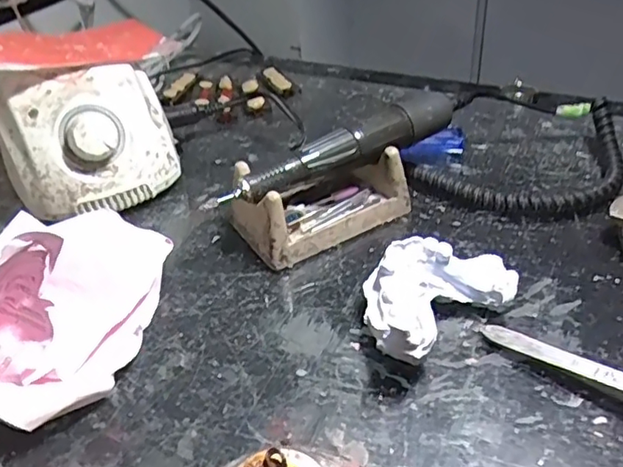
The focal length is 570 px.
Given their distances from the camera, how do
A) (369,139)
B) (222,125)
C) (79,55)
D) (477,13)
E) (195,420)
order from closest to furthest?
(195,420)
(369,139)
(79,55)
(222,125)
(477,13)

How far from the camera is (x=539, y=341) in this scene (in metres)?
0.27

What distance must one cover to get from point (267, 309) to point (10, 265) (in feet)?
0.41

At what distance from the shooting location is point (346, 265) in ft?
1.09

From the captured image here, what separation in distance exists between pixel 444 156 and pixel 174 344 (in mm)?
234

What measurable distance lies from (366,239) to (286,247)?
52 millimetres

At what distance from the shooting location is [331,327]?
0.951ft

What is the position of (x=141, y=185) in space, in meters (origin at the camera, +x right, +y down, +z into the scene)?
(-0.110, -0.031, 0.371)

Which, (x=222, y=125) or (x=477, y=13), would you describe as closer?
(x=222, y=125)

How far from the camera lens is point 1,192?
1.354 ft

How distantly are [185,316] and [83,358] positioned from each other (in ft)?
0.18

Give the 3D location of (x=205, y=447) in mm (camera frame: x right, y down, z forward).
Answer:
(-45, 91, 242)

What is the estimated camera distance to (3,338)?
257 mm

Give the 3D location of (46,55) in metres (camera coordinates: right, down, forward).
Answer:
(-0.172, -0.115, 0.370)

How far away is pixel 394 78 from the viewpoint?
52.9 centimetres

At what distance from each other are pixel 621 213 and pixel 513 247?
0.195ft

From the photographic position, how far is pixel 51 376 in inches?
10.25

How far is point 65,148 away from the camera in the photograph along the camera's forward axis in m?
0.35

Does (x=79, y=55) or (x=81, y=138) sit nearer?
(x=81, y=138)

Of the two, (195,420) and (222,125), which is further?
(222,125)

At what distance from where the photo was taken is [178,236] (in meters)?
0.36

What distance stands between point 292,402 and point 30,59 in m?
0.27

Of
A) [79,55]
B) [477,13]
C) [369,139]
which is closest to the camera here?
[369,139]
